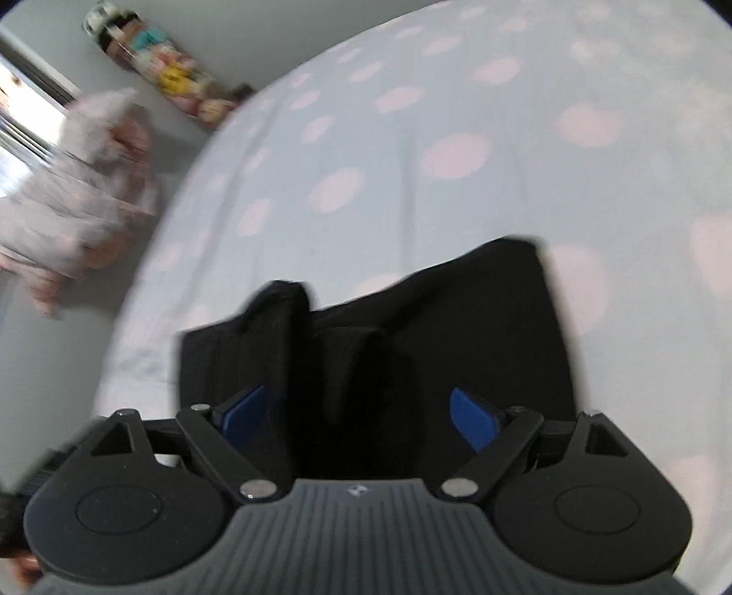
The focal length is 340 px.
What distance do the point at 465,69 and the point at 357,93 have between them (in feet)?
0.746

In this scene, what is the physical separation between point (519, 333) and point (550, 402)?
47 millimetres

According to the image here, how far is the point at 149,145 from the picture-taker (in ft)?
4.156

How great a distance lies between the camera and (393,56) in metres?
0.578

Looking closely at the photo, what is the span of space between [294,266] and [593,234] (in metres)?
0.315

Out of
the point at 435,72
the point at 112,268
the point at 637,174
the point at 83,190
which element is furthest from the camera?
the point at 112,268

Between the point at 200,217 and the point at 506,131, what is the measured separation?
0.678 m

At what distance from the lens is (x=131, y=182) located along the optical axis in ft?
4.067

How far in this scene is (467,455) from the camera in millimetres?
171

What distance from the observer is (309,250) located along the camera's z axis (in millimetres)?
397

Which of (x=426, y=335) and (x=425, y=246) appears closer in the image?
(x=426, y=335)

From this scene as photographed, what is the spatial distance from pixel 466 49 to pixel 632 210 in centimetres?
44.1

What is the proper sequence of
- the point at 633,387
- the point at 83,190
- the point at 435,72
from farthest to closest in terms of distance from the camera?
the point at 83,190 → the point at 435,72 → the point at 633,387

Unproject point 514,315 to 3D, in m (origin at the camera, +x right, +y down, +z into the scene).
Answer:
(0.098, 0.004, 0.201)

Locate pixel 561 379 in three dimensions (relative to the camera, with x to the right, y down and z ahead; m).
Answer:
(0.122, 0.042, 0.179)

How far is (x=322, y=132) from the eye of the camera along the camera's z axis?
0.547 m

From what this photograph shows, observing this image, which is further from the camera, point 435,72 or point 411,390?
point 435,72

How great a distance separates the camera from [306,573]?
0.134 feet

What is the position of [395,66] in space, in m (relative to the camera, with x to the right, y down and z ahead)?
(0.069, -0.473, 0.543)

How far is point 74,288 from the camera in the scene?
1075 millimetres

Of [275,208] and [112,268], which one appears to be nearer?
[275,208]

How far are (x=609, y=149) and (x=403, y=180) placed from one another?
225mm

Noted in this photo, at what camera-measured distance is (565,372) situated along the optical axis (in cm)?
18.0
